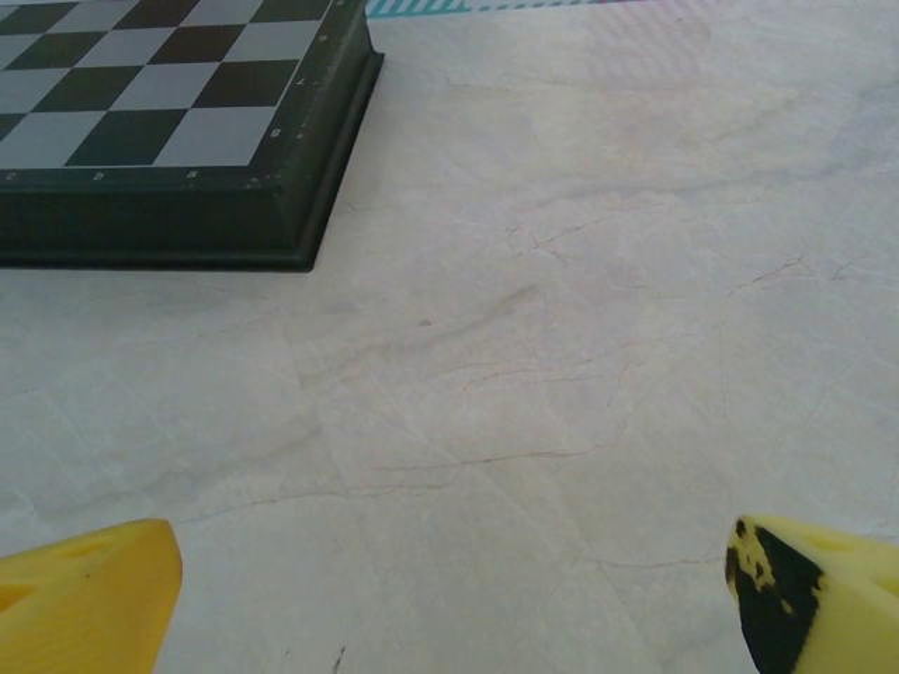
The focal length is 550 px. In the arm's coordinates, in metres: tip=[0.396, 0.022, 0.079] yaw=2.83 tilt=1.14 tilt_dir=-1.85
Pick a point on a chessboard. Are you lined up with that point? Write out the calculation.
Chessboard: pixel (179, 132)
Where the gripper would land if lowered vertically: (469, 632)
Error right in the image ≈ -0.114 m
Error up in the image ≈ 0.180 m
Image right, in the arm's axes = (cos(yaw), sin(yaw)) = (cos(2.83), sin(2.83)) = (-0.952, 0.307)
Image up, in the arm's axes = (-sin(yaw), cos(yaw)) = (-0.307, -0.952)
Move = error right × image right + error up × image up = -0.114 × (-0.952, 0.307) + 0.180 × (-0.307, -0.952) = (0.053, -0.206) m
Target = tip + move = (0.396, 0.022) + (0.053, -0.206) = (0.449, -0.184) m
Length of the move = √(0.053² + (-0.206)²) = 0.213 m
Lined up (within 0.02 m)? 0.213 ≥ 0.02, so no
